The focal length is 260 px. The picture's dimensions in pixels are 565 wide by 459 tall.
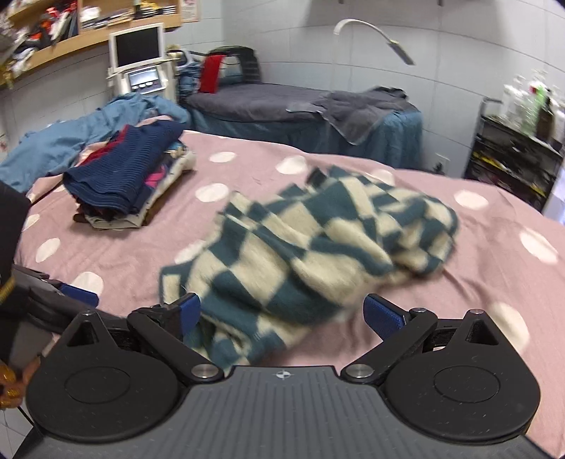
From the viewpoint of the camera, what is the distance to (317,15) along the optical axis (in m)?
1.379

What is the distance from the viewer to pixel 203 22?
2051 millimetres

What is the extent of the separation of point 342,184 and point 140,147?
409 mm

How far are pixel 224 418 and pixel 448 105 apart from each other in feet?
4.943

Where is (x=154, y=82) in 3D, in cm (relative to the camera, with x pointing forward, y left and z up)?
(122.5, 75.6, 84.8)

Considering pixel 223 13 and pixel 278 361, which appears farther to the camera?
pixel 223 13

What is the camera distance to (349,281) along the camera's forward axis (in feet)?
0.657

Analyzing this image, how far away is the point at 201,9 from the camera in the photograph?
1950 mm

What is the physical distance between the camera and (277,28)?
1.693 meters

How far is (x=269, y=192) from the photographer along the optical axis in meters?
0.507

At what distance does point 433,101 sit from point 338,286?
1396 mm

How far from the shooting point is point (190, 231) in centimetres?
41.7

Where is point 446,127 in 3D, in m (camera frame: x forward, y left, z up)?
(1.141, -0.861, 0.538)

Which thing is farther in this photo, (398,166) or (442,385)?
(398,166)

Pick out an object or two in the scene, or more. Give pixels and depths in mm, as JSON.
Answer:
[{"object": "screen", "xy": [140, 59], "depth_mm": 1191}, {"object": "grey-covered treatment bed", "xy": [302, 116], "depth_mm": 978}]

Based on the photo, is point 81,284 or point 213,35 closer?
point 81,284

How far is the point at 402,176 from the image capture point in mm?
493

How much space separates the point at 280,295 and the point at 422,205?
19.3cm
